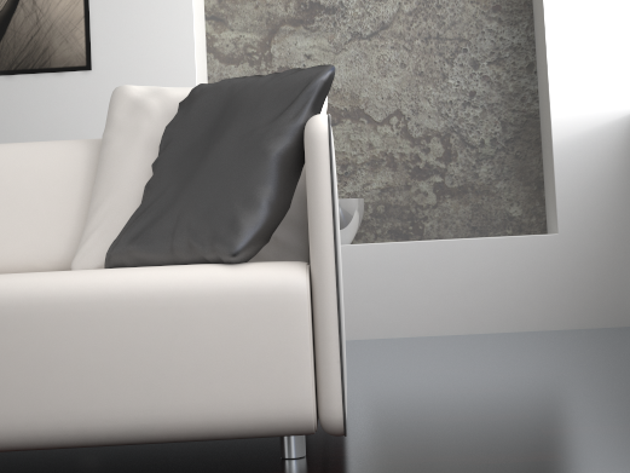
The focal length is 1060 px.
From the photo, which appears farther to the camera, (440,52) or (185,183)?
(440,52)

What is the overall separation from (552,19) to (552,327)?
1254 mm

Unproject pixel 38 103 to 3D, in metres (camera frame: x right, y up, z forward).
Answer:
(-1.15, 0.56, 4.44)

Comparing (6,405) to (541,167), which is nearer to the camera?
(6,405)

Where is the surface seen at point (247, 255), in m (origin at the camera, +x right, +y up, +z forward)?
(-0.13, -0.04, 2.04)

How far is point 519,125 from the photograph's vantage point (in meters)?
4.59

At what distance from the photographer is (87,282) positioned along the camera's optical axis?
201 centimetres

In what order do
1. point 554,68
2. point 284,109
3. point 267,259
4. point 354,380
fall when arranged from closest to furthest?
point 284,109 < point 267,259 < point 354,380 < point 554,68

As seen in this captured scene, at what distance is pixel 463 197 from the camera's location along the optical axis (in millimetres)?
4608

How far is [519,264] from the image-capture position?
14.2 feet

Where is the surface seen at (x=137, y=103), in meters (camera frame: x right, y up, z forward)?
(-0.44, 0.33, 2.62)

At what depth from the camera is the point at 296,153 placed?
2.12 meters

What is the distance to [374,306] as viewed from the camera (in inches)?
171

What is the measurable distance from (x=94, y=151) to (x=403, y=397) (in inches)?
39.5

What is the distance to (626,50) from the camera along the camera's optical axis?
4285 millimetres

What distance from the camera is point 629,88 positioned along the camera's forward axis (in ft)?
14.1

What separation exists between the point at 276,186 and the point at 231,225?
116 millimetres

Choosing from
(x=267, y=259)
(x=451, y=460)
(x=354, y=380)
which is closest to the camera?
(x=451, y=460)

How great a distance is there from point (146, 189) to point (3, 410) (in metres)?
0.63

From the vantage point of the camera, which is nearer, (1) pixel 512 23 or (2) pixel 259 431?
(2) pixel 259 431

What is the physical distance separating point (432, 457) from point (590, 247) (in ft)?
8.12

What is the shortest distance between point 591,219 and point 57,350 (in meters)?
2.82

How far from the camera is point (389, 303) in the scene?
435cm
